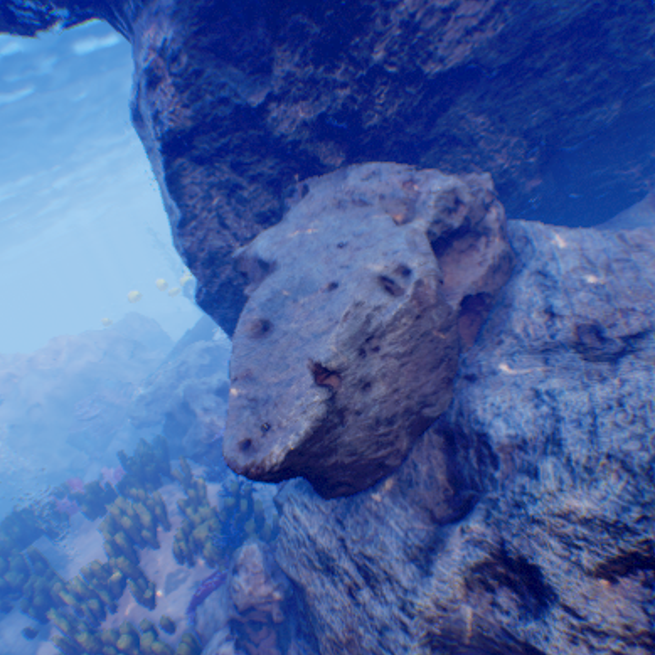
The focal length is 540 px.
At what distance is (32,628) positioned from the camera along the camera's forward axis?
8064 mm

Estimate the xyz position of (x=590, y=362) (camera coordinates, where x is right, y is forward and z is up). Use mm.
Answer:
(2119, 4321, -301)

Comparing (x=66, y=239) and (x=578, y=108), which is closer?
(x=578, y=108)

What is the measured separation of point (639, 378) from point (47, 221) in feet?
174

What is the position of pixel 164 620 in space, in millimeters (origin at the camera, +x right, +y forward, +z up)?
(-2213, 7104, -3990)

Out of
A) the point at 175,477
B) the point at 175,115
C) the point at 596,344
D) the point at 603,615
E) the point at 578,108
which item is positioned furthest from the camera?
the point at 175,477

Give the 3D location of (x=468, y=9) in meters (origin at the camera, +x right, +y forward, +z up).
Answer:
(1.33, 5.23, 2.97)

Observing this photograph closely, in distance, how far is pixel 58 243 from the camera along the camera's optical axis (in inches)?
2642

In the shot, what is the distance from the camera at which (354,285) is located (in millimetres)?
4563

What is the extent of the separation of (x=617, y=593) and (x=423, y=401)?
1.95 meters

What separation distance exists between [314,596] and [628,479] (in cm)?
267

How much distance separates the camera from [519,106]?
611cm

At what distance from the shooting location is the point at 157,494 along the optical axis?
364 inches

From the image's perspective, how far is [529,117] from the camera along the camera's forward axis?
20.3 feet

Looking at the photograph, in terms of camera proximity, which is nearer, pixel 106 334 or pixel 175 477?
pixel 175 477

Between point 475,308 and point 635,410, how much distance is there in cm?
223

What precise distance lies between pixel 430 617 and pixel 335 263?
2898 mm

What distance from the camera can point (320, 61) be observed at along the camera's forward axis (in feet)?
16.9

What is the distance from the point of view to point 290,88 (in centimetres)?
530

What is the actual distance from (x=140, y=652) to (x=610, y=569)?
643 centimetres

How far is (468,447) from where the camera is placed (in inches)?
169

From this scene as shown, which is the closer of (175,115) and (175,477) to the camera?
(175,115)

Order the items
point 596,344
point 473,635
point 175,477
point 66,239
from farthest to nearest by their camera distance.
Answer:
point 66,239
point 175,477
point 596,344
point 473,635
